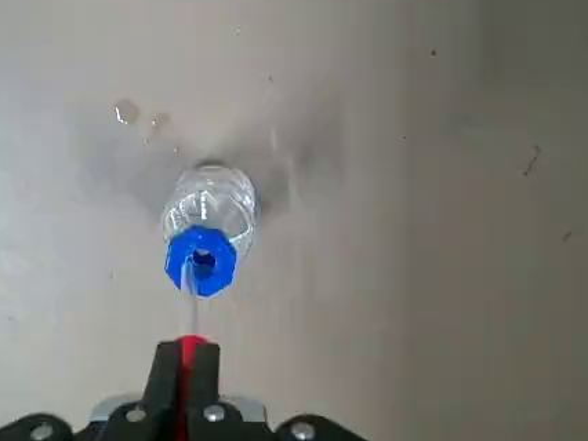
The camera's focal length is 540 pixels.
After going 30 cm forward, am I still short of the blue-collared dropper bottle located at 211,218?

no

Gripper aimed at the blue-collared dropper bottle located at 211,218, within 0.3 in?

no

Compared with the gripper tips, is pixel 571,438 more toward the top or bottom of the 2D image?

bottom

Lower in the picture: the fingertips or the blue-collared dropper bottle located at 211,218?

the fingertips

